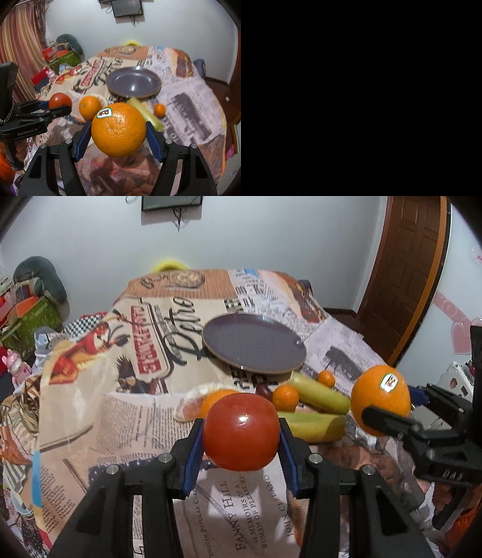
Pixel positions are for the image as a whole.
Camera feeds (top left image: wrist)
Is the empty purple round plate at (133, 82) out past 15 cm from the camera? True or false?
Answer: True
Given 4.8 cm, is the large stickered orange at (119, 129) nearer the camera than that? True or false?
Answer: False
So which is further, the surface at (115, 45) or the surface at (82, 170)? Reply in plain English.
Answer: The surface at (115, 45) is deeper.
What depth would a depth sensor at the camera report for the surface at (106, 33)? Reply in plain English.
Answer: Roughly 116.6 cm from the viewpoint.
